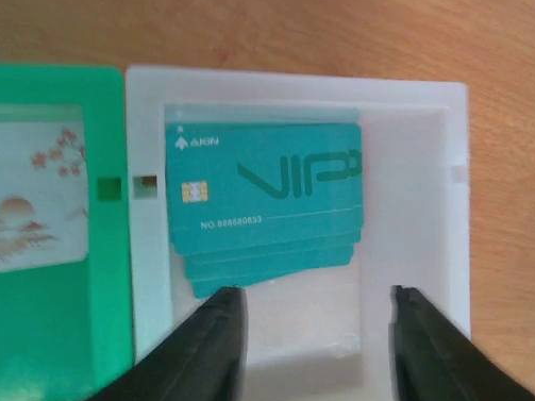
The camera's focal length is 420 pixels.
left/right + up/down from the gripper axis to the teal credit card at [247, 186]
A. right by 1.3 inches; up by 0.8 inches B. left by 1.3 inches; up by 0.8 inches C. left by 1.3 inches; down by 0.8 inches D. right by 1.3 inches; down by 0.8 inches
C
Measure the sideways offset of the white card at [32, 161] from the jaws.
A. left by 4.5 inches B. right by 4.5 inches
A
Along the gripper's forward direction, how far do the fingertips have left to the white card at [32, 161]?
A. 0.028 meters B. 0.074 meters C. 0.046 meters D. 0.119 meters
B
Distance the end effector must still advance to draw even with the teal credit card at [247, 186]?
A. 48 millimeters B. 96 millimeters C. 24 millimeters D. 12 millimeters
B
